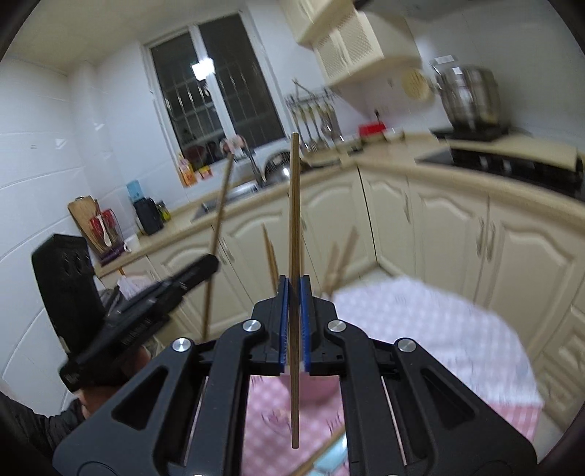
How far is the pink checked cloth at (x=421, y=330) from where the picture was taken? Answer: 30.0 cm
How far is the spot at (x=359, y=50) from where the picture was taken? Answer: 99.9 cm
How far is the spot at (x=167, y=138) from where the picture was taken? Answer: 140.0 cm
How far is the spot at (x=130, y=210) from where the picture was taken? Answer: 133.0 cm
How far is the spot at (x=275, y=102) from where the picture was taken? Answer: 158.6 cm
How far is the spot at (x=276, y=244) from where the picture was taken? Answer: 123.4 cm
